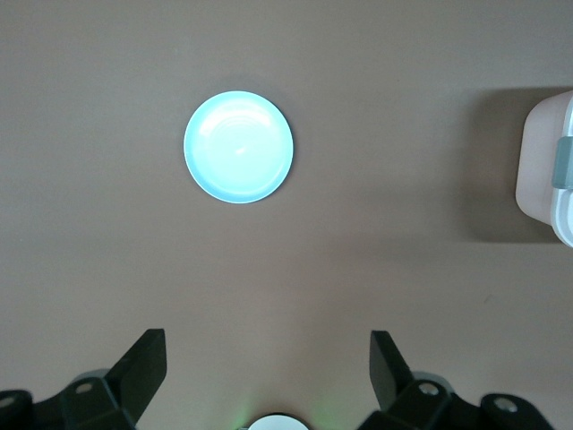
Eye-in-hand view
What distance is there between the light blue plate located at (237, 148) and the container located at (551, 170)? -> 469mm.
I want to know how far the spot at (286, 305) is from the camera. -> 656mm.
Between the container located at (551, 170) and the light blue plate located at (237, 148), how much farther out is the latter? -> 120mm.
